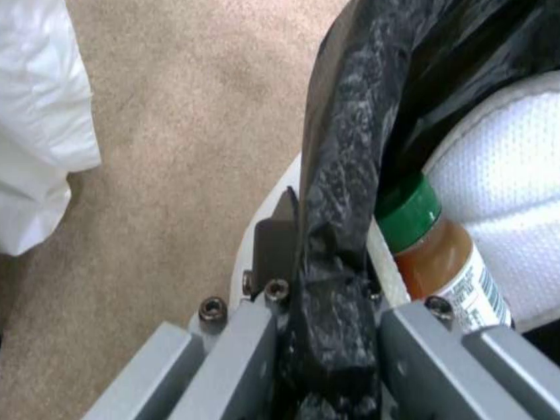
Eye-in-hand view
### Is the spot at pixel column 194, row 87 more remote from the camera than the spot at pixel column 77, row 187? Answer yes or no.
Yes.

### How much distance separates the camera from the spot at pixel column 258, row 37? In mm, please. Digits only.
653

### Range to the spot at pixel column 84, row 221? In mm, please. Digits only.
410

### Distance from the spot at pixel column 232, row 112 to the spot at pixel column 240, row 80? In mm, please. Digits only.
63

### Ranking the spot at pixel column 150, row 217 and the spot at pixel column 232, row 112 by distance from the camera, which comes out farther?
spot at pixel column 232, row 112

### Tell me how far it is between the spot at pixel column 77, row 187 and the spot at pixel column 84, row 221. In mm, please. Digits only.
40

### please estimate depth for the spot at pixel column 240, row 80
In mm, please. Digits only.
592

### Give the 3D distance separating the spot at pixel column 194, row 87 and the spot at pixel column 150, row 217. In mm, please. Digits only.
199

